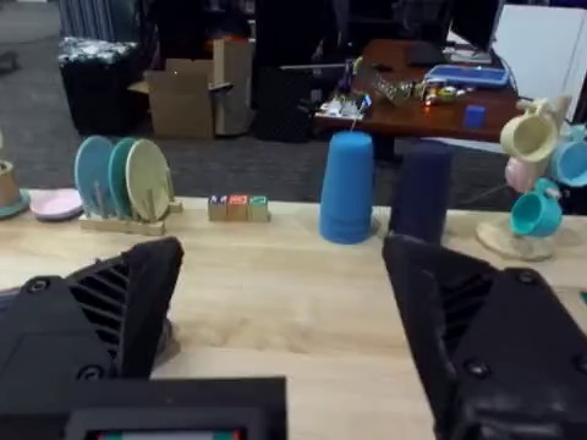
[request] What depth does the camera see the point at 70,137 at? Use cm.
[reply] 336.3 cm from the camera.
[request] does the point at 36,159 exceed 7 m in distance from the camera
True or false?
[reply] False.
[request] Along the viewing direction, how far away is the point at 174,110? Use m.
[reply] 3.282 m, roughly.
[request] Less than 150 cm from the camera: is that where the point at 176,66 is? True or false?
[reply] False.
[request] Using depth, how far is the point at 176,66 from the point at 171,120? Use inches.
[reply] ~15.9 in
